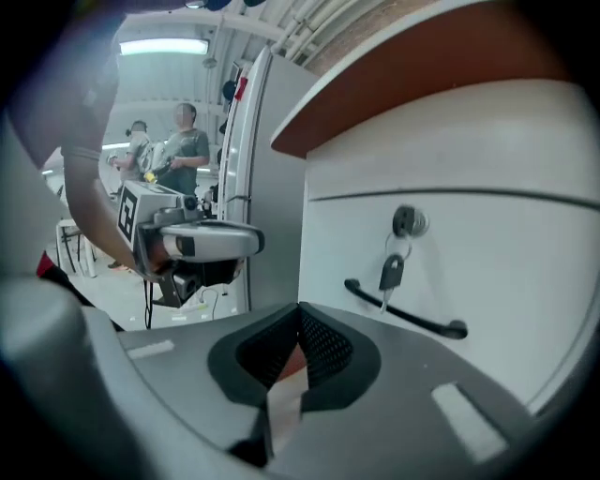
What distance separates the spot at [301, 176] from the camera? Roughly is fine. The range from the camera to the spot at [301, 176] is 64 cm.
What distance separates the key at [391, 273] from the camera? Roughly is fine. The range from the camera to the key at [391, 273] is 10 cm.
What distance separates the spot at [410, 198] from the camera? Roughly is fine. The range from the camera to the spot at [410, 198] is 10 cm.
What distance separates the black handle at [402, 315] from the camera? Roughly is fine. The range from the camera to the black handle at [402, 315] is 10 cm.
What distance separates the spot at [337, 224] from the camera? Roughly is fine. The range from the camera to the spot at [337, 224] is 17 cm.
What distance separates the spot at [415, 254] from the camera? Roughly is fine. The range from the camera to the spot at [415, 254] is 9 cm.
